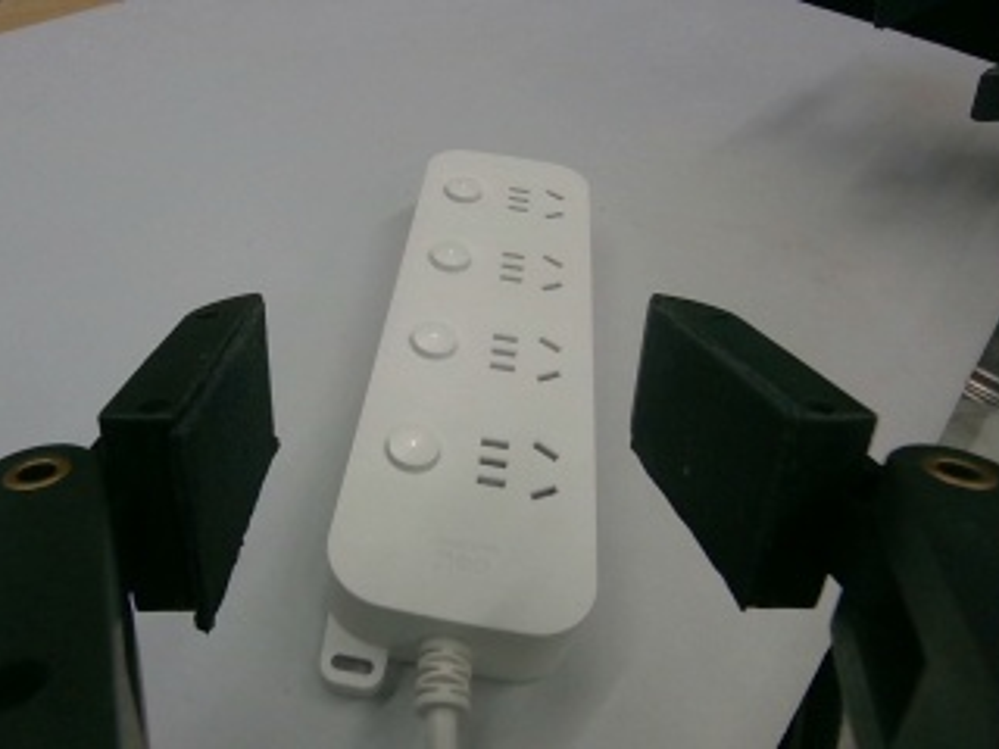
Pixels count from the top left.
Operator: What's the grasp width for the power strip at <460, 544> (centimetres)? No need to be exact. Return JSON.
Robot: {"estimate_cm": 7}
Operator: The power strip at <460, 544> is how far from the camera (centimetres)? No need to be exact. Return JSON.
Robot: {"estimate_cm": 17}
